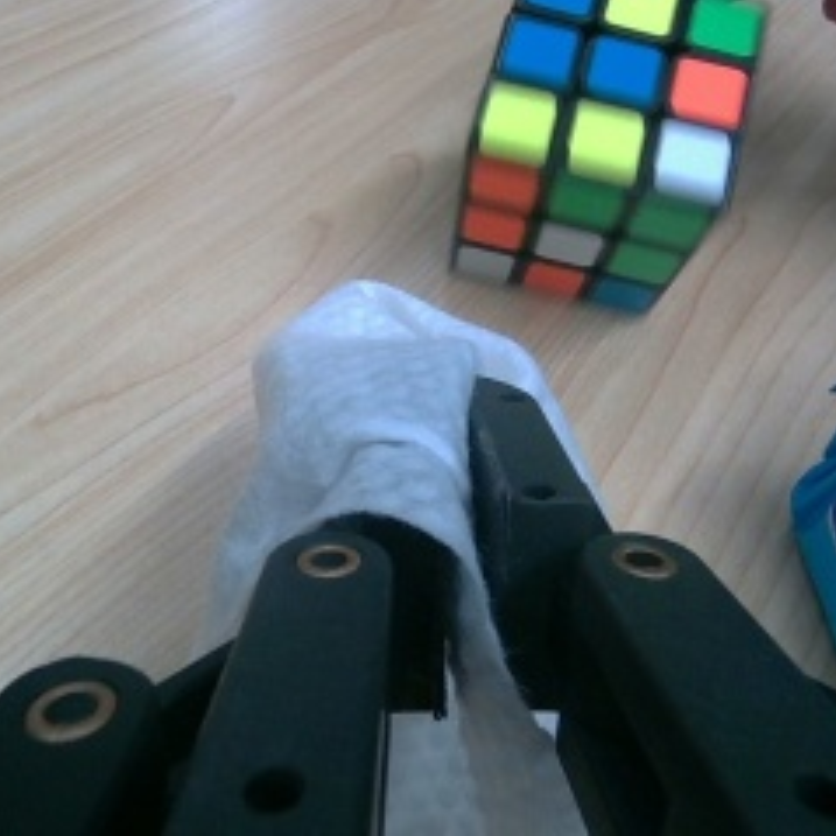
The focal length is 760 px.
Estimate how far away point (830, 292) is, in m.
0.217
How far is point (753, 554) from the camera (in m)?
0.168
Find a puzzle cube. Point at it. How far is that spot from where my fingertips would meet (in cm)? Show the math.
Where the fingertips would meet: pixel (435, 467), depth ≈ 11.4 cm
Puzzle cube: pixel (610, 120), depth ≈ 16.9 cm
Ahead = object depth − fingertip depth = 16.9 − 11.4 = 5.5 cm
Right of the fingertips ≈ 4.4 cm
Down from the fingertips ≈ -7.4 cm
Total distance = √(ahead² + right² + down²) = √(5.5² + 4.4² + (-7.4)²) = 10.2 cm
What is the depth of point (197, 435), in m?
0.177
